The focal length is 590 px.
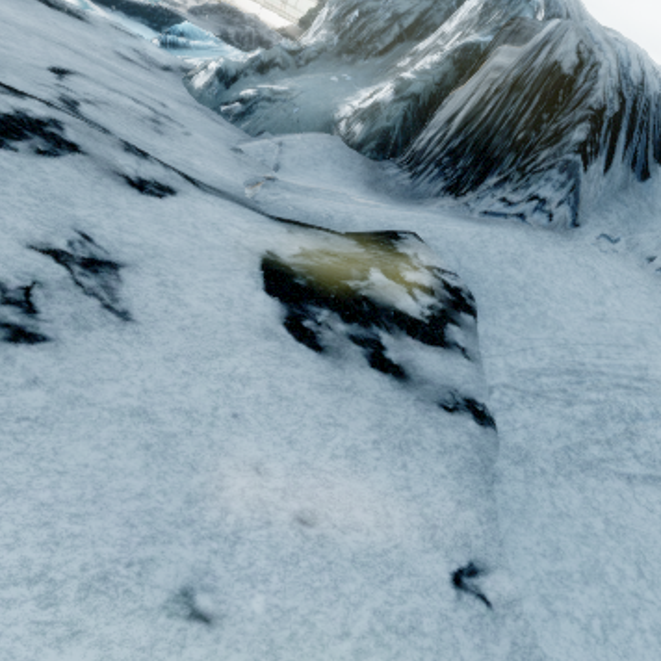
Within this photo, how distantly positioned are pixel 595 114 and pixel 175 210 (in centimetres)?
514

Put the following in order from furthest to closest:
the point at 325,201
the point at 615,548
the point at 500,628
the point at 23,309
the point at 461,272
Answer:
the point at 325,201 > the point at 461,272 > the point at 615,548 > the point at 23,309 > the point at 500,628

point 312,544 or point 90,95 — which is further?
point 90,95

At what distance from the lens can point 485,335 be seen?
450 cm

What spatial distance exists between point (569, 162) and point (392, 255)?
2.97 meters

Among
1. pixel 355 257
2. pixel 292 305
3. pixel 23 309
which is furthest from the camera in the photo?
pixel 355 257

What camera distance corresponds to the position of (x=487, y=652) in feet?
6.91

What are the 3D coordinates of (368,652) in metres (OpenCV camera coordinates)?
(0.13, 1.08, 1.92)

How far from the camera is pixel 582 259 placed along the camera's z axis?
5971mm

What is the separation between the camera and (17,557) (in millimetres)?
1700

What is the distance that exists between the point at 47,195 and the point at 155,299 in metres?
0.95

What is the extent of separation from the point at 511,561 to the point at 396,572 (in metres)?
0.63

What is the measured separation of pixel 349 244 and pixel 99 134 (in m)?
2.09

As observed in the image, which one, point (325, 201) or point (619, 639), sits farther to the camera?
point (325, 201)

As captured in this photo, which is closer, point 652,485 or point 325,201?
point 652,485

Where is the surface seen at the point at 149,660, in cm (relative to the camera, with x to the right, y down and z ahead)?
(-51, 92, 161)

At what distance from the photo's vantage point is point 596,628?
7.65 feet

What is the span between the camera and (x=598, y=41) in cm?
734

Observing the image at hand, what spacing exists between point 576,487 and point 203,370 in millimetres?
2066

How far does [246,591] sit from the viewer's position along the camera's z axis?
6.35 ft

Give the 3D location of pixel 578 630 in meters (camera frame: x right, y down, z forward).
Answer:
(1.00, 1.21, 2.31)

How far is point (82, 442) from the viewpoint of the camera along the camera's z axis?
7.13ft

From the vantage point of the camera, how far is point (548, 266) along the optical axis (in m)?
5.72
